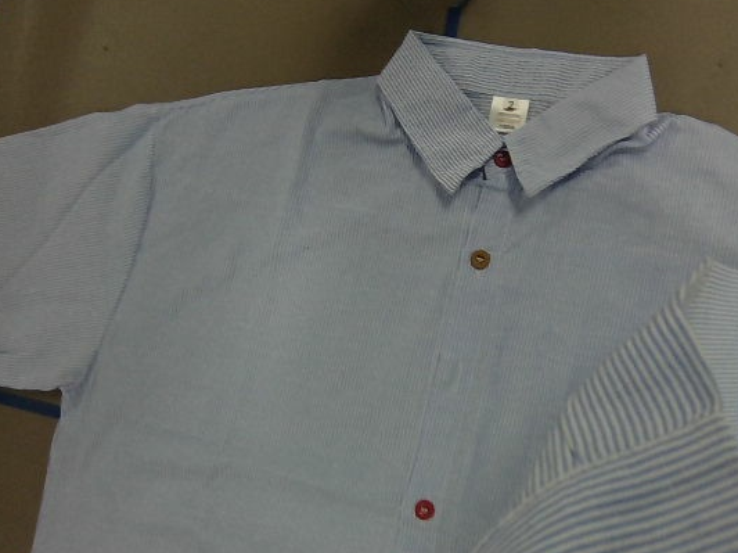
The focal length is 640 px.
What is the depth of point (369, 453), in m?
0.428
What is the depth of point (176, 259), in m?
0.473
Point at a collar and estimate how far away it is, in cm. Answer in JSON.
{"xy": [598, 97], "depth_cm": 42.6}
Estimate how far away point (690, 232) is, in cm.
41.1
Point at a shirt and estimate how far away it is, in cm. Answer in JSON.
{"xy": [411, 374], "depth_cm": 43.0}
